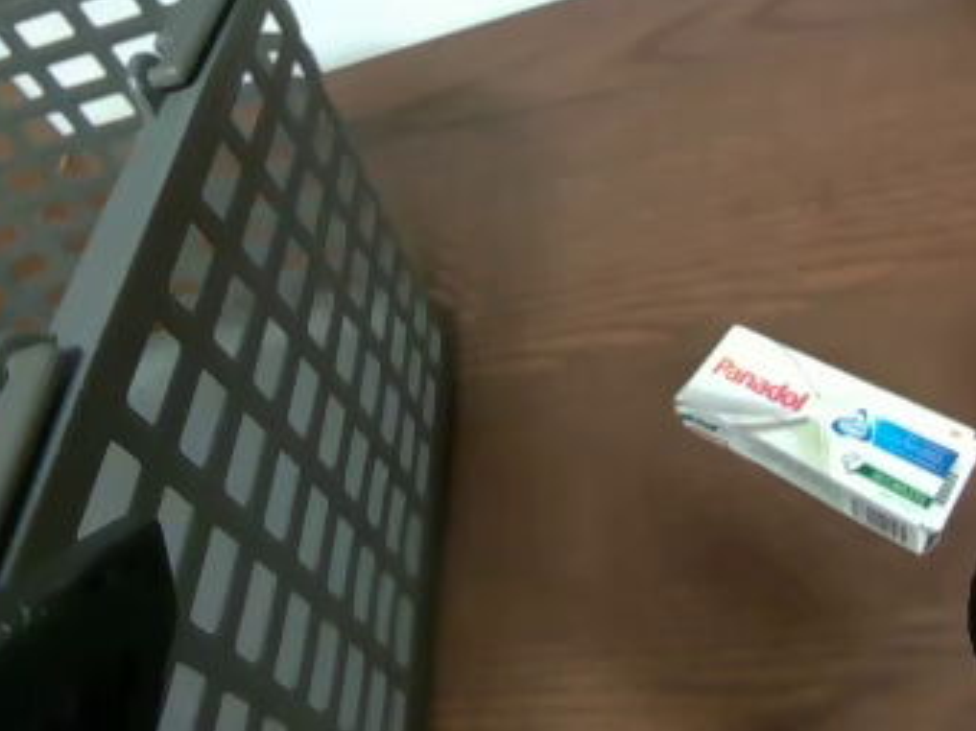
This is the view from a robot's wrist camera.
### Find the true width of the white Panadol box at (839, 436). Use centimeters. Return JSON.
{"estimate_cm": 5.0}

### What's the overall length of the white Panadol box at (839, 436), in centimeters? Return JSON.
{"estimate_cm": 12.1}

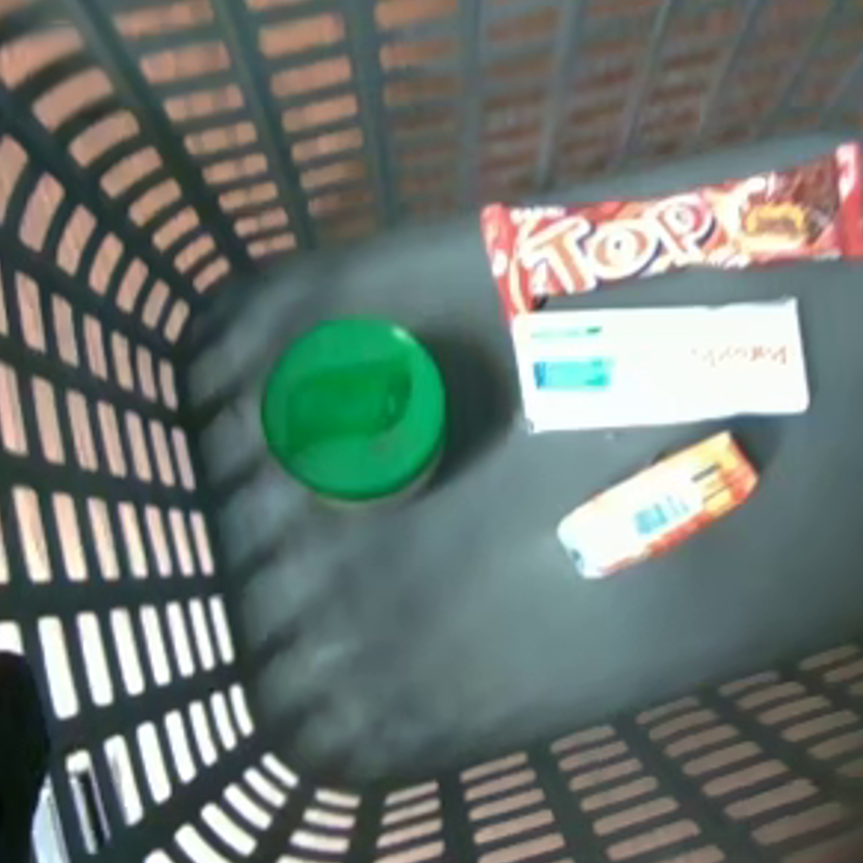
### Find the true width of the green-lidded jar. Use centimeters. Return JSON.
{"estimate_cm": 6.4}

